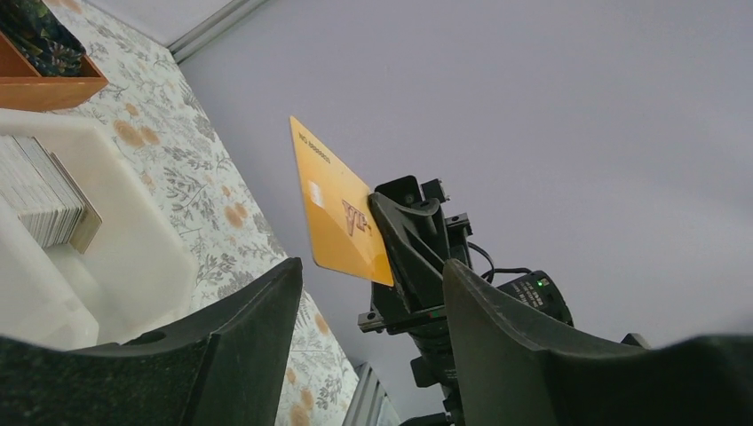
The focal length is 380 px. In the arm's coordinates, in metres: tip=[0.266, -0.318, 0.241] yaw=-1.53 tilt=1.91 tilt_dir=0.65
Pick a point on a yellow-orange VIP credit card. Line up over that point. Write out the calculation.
Yellow-orange VIP credit card: pixel (344, 231)
Spot straight below the gripper: (363, 270)
Error right in the image ≈ -0.017 m
Error up in the image ≈ -0.002 m
Image right, in the arm's axes = (cos(yaw), sin(yaw)) = (cos(-1.53), sin(-1.53)) = (0.041, -0.999)
Image up, in the arm's axes = (-sin(yaw), cos(yaw)) = (0.999, 0.041)
Move = error right × image right + error up × image up = -0.017 × (0.041, -0.999) + (-0.002) × (0.999, 0.041) = (-0.003, 0.017) m
New position = tip + move = (0.266, -0.318) + (-0.003, 0.017) = (0.263, -0.301) m
Length of the move = √((-0.003)² + 0.017²) = 0.017 m
Lined up before moving (within 0.02 m)? 0.017 < 0.02, so yes
